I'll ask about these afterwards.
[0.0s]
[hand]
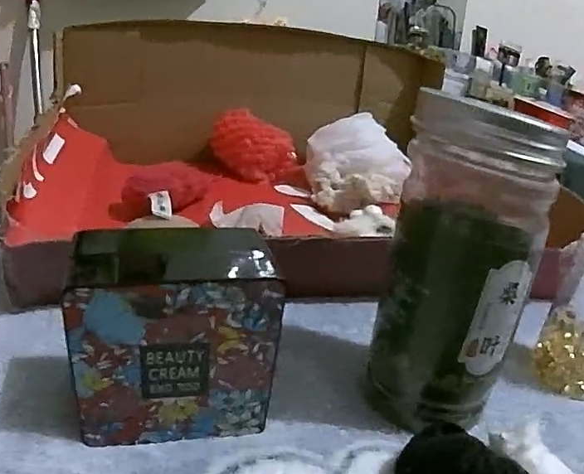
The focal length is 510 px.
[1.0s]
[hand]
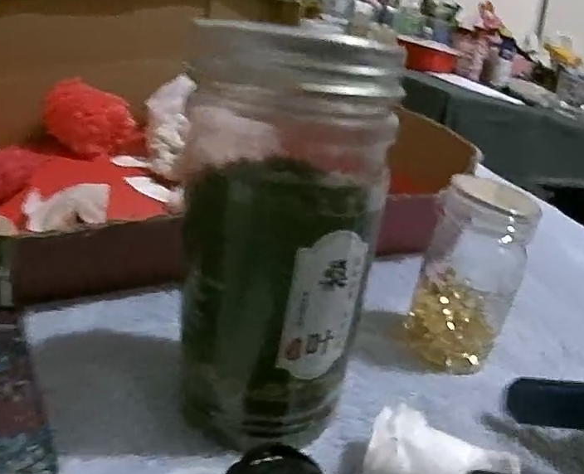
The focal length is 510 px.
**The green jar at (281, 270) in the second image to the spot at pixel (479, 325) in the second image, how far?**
11 centimeters

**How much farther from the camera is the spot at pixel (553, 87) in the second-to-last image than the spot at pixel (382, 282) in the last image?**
115 centimeters

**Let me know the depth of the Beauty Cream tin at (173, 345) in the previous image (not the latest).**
15 centimeters

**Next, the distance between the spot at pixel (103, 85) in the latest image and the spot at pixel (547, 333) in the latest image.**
39 centimeters

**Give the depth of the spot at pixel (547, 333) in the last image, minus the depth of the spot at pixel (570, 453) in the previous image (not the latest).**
7 centimeters

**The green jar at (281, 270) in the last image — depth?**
13 centimeters

